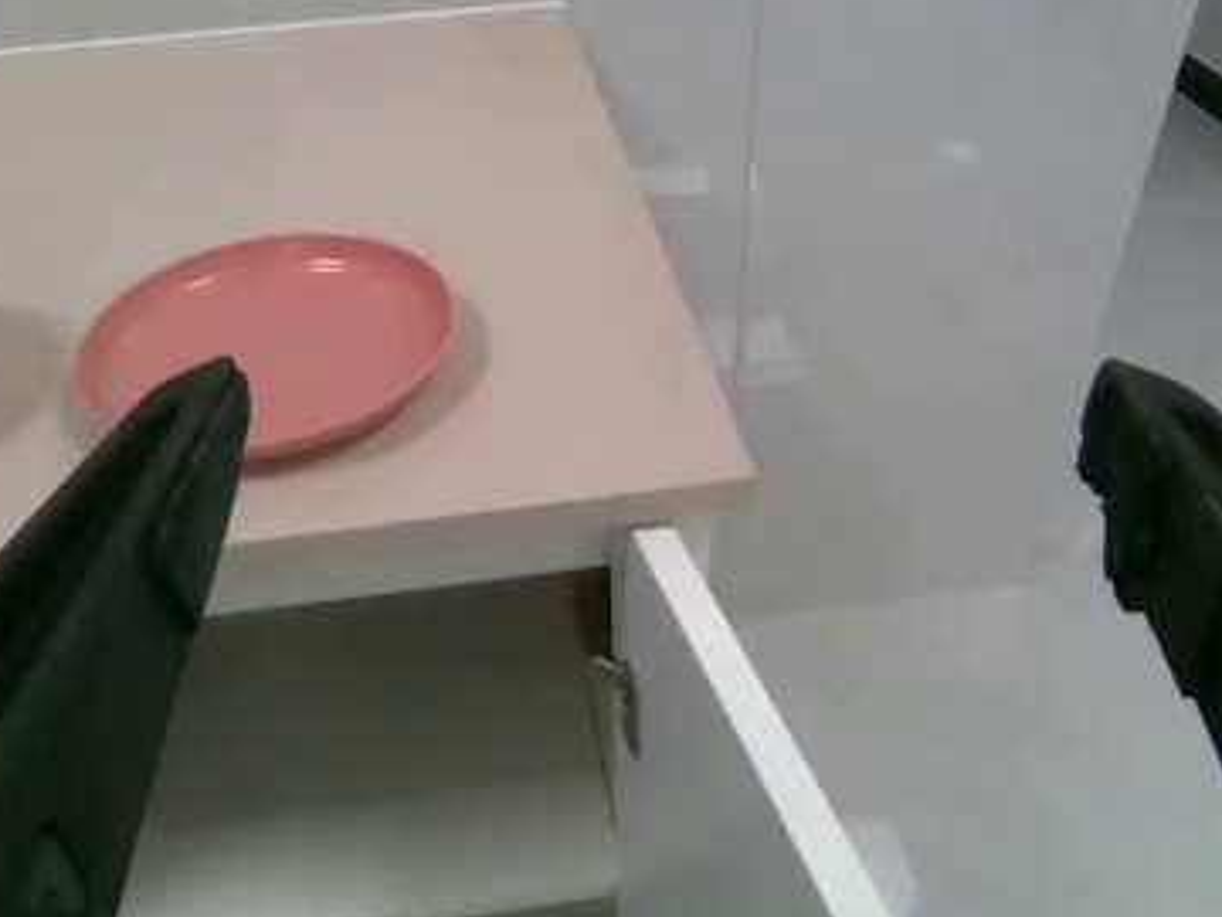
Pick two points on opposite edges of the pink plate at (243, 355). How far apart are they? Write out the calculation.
Real span ≈ 16.7 cm
Opposite edges: (80, 388), (453, 314)
Span in pixels = √((453 − 80)² + (388 − 314)²) = 380 px
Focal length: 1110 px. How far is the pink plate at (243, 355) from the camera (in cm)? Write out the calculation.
Depth = focal length × real span / span in pixels = 1110 × 16.7 / 380 = 48.8 cm
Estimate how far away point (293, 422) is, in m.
0.481
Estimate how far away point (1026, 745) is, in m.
1.169
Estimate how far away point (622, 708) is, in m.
0.543
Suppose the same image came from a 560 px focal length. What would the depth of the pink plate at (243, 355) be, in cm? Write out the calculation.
Depth = focal length × real span / span in pixels = 560 × 16.7 / 380 = 24.6 cm
